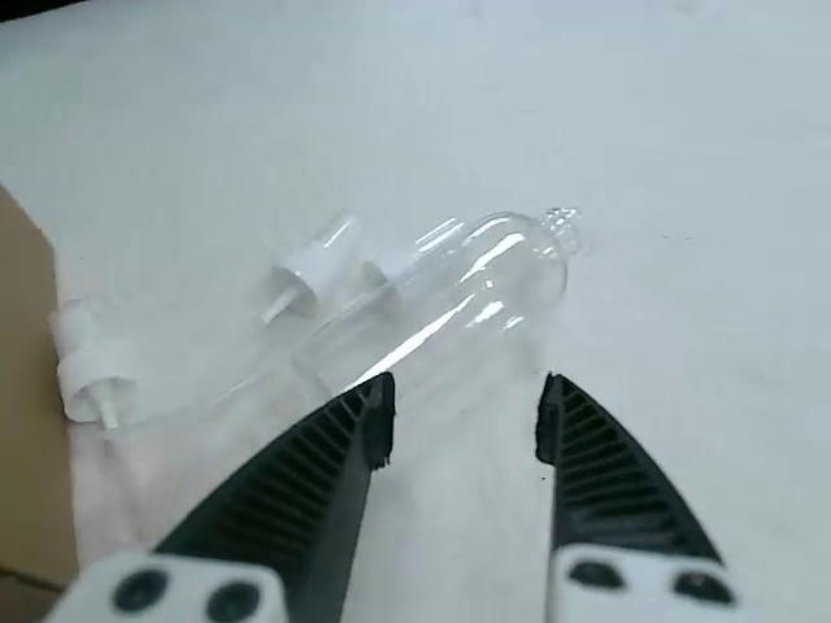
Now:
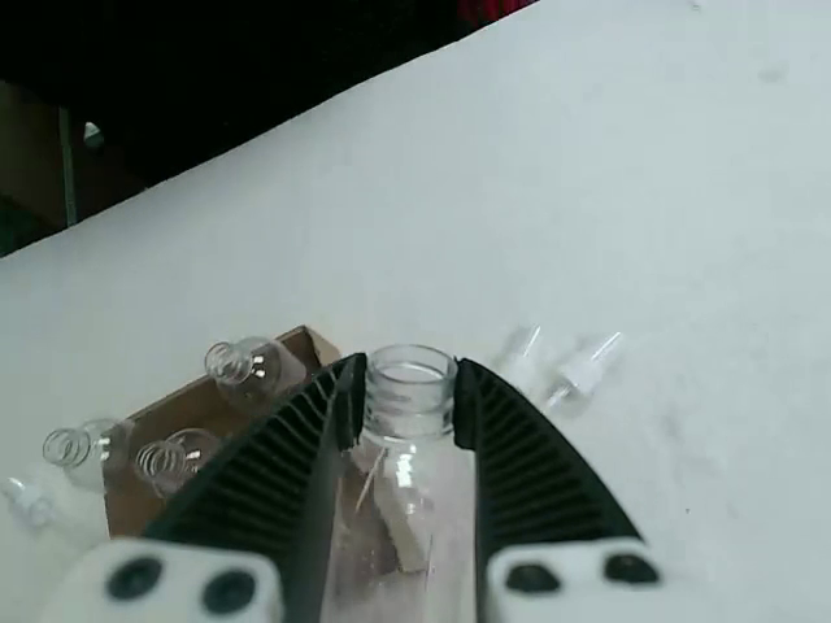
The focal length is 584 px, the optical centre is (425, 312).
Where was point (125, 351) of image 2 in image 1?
out of view
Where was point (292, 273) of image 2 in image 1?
[47, 114]
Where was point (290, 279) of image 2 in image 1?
[40, 120]
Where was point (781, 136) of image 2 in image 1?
[691, 44]
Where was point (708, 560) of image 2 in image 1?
hidden
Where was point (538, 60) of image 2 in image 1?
out of view
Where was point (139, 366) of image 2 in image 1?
out of view
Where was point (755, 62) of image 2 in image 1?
out of view
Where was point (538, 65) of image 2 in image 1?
out of view
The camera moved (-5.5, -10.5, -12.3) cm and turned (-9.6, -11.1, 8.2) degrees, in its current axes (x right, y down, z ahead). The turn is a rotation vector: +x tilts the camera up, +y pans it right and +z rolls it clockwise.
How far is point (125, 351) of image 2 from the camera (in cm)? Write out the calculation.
Same point in image 1: out of view, so can't triangulate
Depth ≈ 46.8 cm
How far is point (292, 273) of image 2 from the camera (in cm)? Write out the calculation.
Same point in image 1: (47, 114)
Lens distortion: small
With the camera's turn undone = (47, 114) rotated by (9.6, 11.1, -8.2) degrees = (145, 73)
Disparity in y = 73 - 273 = -200 px
Pixels from centre = 73 - 312 = -239 px
Depth = (focal length × move down - pixels from centre × move ahead) / disparity = (584 × (-10.5) - (-239) × (-12.3)) / (-200) = (-6132 - 2939.7) / (-200) = -9071.7 / (-200) = 45.4 cm
